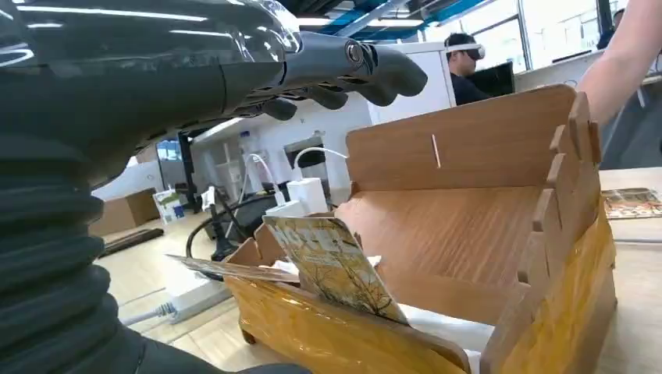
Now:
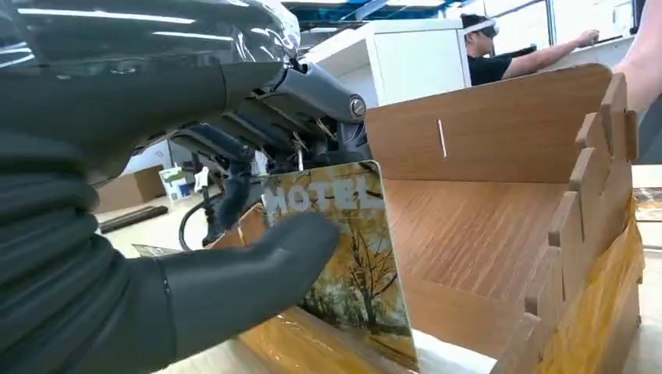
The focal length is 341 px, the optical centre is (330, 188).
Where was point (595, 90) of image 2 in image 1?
[563, 106]
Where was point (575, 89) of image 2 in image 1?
[547, 105]
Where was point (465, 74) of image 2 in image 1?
[450, 93]
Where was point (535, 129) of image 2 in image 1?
[517, 140]
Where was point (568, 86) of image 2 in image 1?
[541, 104]
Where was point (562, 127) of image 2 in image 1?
[539, 137]
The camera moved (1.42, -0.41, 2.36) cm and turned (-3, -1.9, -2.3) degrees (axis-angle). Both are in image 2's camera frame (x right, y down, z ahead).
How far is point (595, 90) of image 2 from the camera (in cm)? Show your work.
Same point in image 1: (563, 106)
Lens distortion: small
Corrected for the turn = (563, 106) rotated by (3, 1.9, 2.3) degrees = (587, 95)
Shift in x = 587 - 595 = -8 px, too small to triangulate
Depth ≈ 15.1 cm
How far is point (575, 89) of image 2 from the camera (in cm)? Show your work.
Same point in image 1: (547, 105)
Lens distortion: small
Corrected for the turn = (547, 105) rotated by (3, 1.9, 2.3) degrees = (570, 93)
Shift in x = 570 - 575 = -5 px, too small to triangulate
Depth ≈ 15.6 cm
